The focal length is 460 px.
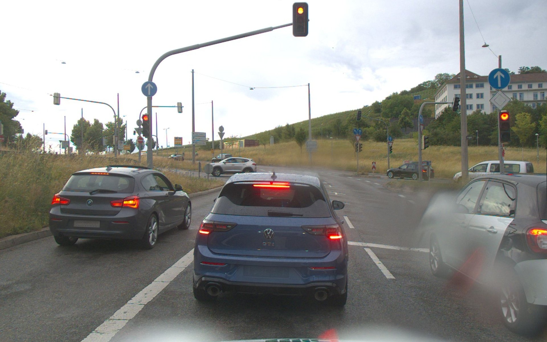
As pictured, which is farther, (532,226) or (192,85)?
(192,85)

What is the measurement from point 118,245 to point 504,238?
6.34 meters

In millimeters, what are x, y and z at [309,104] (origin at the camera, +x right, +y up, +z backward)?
(4684, 8962, -68066)

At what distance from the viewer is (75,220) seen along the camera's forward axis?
7.73 m

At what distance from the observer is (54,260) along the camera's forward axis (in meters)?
7.38

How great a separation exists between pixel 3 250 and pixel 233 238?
5.33m

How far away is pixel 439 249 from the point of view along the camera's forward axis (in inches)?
278

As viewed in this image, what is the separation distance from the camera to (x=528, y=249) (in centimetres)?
447

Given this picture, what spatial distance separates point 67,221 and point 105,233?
27.7 inches

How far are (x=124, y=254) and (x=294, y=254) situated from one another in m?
4.27

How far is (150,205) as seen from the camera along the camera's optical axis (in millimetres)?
8326

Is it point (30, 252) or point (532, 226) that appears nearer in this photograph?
point (532, 226)

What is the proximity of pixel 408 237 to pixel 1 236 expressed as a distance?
8511mm

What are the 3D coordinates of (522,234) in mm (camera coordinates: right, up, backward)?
(2430, -627, -4572)

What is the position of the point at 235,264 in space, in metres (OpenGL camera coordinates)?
(-0.44, -0.94, -4.71)

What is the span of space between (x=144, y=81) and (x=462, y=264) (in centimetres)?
1458

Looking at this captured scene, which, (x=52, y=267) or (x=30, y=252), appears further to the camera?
(x=30, y=252)

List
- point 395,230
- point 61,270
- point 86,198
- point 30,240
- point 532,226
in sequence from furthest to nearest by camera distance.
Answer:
point 395,230
point 30,240
point 86,198
point 61,270
point 532,226

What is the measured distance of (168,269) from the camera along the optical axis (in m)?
6.76

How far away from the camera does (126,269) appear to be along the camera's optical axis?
24.3ft

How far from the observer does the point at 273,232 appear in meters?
4.68

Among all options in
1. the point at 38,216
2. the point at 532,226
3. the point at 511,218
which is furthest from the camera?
the point at 38,216

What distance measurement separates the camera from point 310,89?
223ft
